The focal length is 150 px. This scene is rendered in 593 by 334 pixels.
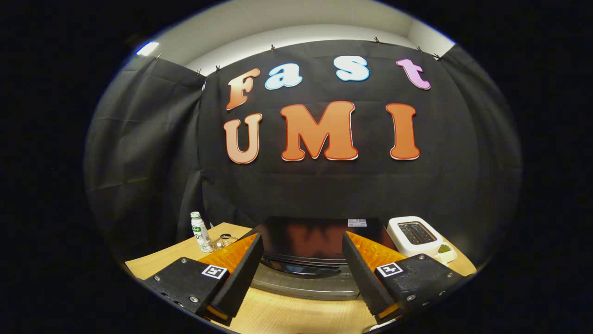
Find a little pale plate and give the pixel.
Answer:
(448, 256)

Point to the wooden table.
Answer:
(287,315)

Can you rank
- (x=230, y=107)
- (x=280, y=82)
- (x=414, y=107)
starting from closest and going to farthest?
(x=414, y=107) → (x=280, y=82) → (x=230, y=107)

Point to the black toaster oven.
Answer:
[315, 234]

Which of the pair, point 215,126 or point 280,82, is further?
point 215,126

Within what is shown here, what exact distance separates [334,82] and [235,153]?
0.665 m

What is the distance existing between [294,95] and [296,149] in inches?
12.31

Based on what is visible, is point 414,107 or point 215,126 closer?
point 414,107

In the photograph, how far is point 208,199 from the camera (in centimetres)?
86.7

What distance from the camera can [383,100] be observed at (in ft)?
1.751

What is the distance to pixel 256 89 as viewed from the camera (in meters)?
0.714

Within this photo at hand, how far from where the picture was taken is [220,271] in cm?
6.6

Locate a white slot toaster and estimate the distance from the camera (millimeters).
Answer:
(414, 234), 260 millimeters

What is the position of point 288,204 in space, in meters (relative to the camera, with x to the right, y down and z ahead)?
(-0.062, 0.171, 0.701)

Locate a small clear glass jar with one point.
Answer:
(225, 240)

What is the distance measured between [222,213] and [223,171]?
311 millimetres

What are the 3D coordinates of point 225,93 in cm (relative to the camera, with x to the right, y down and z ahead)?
(-50.7, -60.4, 78.6)

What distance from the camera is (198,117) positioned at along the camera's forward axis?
0.833 metres

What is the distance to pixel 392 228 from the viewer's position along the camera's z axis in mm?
331

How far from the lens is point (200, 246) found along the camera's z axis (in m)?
0.397

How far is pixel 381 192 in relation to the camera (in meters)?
0.578

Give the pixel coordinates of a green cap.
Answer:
(196, 215)

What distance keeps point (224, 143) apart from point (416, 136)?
3.279 feet
